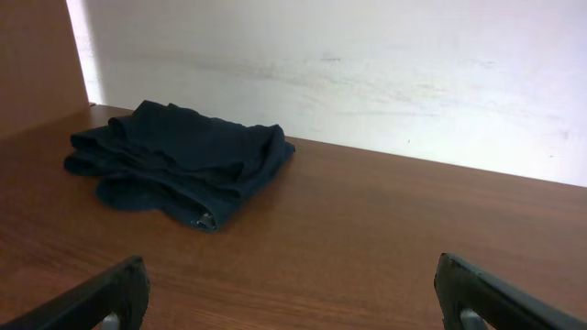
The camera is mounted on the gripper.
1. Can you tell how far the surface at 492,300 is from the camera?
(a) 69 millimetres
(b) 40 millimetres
a
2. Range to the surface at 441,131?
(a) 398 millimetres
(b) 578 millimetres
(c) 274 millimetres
b
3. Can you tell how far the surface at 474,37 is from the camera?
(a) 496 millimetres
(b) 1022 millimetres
a
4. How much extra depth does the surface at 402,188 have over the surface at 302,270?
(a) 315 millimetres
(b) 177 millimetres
b
